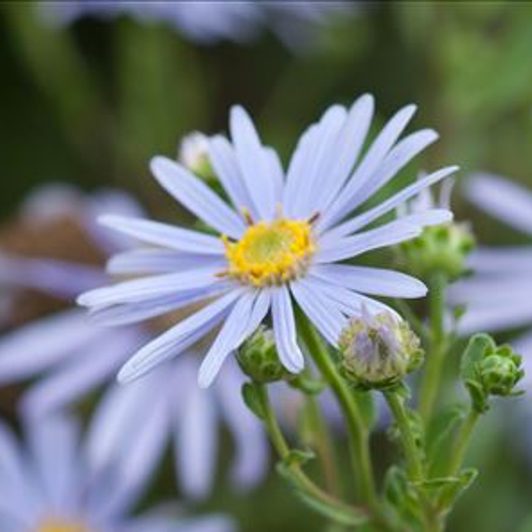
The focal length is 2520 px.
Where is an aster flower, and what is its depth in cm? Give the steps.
Position in the image: (270, 239)
Endpoints: (101, 319), (435, 135)
Size in pixels = sqrt((435 - 101)**2 + (319 - 135)**2) = 381 px
Actual size ~ 4.4 cm
Distance = focal length * actual size / size in pixels = 2520 * 4.4 / 381 = 29.1 cm
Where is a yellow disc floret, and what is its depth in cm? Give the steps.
Position in the image: (270, 252)
Endpoints: (229, 266), (313, 238)
Size in pixels = sqrt((313 - 229)**2 + (266 - 238)**2) = 89 px
Actual size ~ 1.0 cm
Distance = focal length * actual size / size in pixels = 2520 * 1.0 / 89 = 28.3 cm
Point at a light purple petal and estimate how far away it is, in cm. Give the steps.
Position in the image: (178, 336)
Endpoints: (119, 380), (241, 292)
Size in pixels = sqrt((241 - 119)**2 + (380 - 292)**2) = 150 px
Actual size ~ 1.7 cm
Distance = focal length * actual size / size in pixels = 2520 * 1.7 / 150 = 28.6 cm
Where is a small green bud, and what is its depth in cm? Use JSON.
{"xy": [378, 351], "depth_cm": 27.0}
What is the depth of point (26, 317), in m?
0.429
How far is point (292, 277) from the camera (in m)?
0.287
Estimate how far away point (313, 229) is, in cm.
29.3
